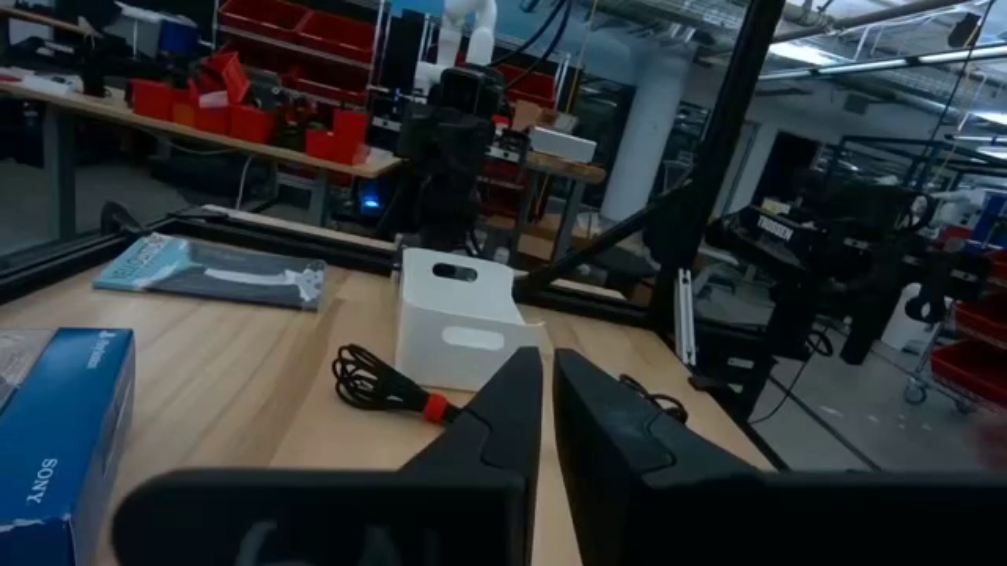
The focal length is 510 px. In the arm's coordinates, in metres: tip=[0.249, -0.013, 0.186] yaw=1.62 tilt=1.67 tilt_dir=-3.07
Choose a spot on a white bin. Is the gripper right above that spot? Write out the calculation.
White bin: pixel (463, 329)
Spot straight below the gripper: below the image
Error right in the image ≈ -0.024 m
Error up in the image ≈ 0.376 m
Image right, in the arm's axes = (cos(yaw), sin(yaw)) = (cos(1.62), sin(1.62)) = (-0.049, 0.999)
Image up, in the arm's axes = (-sin(yaw), cos(yaw)) = (-0.999, -0.049)
Move = error right * image right + error up * image up = -0.024 * (-0.049, 0.999) + 0.376 * (-0.999, -0.049) = (-0.374, -0.042) m
New position = tip + move = (0.249, -0.013) + (-0.374, -0.042) = (-0.125, -0.055) m
Length of the move = sqrt((-0.374)^2 + (-0.042)^2) = 0.376 m
Lined up (within 0.02 m)? 0.376 >= 0.02, so no
